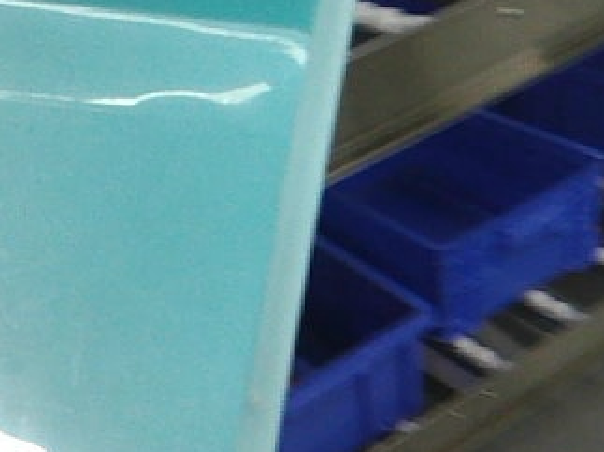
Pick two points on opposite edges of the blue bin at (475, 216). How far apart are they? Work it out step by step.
Physical span: about 28.9 cm
Opposite edges: (380, 270), (590, 152)
Span in the image = sqrt((590 - 380)^2 + (270 - 152)^2) = 241 px
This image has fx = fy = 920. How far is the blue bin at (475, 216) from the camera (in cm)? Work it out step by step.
Depth = focal length * physical span / span in the image = 920 * 28.9 / 241 = 110.3 cm
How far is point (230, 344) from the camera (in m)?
0.21
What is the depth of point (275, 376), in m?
0.13
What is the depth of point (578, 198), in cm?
116.2
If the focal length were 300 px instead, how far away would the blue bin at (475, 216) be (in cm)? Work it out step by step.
Depth = focal length * physical span / span in the image = 300 * 28.9 / 241 = 36.0 cm
